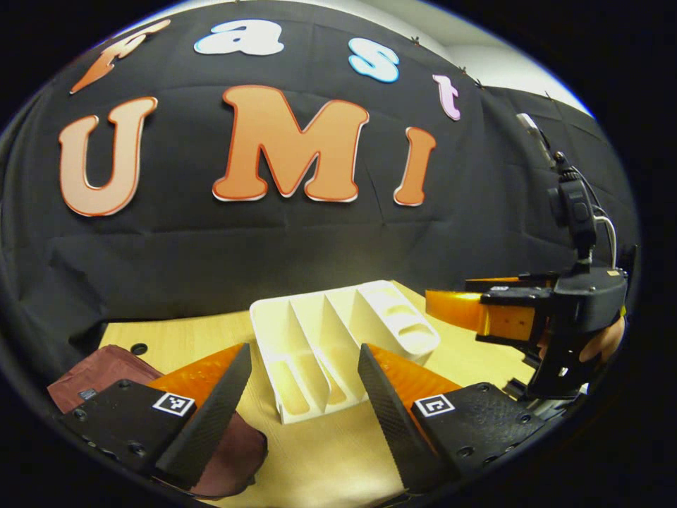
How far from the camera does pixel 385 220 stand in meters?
0.693

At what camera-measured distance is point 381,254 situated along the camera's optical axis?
0.751 m

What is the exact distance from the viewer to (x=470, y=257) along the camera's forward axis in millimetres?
1156

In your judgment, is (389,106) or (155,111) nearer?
(155,111)

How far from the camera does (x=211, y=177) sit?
381 millimetres

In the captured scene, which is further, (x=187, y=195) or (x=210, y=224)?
(x=210, y=224)

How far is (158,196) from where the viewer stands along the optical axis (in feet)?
1.103

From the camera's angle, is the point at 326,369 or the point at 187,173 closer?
the point at 187,173

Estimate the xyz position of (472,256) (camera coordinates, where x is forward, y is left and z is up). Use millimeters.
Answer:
(1162, -791, -12)

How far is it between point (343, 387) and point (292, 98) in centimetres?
72.2

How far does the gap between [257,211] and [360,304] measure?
33.6 centimetres

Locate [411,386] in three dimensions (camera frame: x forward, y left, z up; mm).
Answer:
(86, -38, -70)

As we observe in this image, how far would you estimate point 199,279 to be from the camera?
1.606 ft

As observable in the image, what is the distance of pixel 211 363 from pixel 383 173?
2.104ft

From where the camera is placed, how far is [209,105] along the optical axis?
30.5 cm

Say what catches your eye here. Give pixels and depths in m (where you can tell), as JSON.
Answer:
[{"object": "wooden table", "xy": [183, 339], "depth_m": 0.453}, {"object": "maroon schoolbag", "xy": [98, 367]}, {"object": "white bookshelf", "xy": [338, 339]}]

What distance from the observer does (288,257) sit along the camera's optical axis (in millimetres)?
591

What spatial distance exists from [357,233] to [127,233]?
60.4 centimetres
